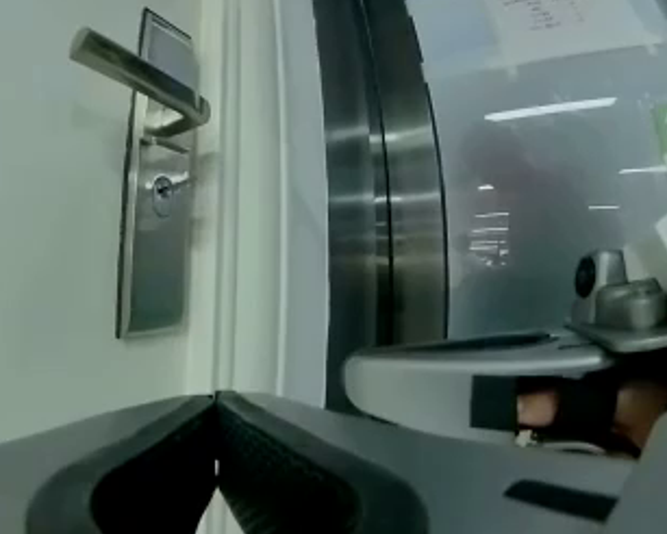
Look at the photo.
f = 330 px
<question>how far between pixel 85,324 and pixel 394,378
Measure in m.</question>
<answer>0.219 m</answer>
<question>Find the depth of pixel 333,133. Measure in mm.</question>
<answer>601 mm</answer>
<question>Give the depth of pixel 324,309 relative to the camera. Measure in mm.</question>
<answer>561 mm</answer>
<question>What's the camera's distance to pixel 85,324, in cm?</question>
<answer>20.0 cm</answer>
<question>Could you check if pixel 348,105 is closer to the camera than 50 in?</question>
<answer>yes</answer>
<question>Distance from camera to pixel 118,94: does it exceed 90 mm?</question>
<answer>yes</answer>
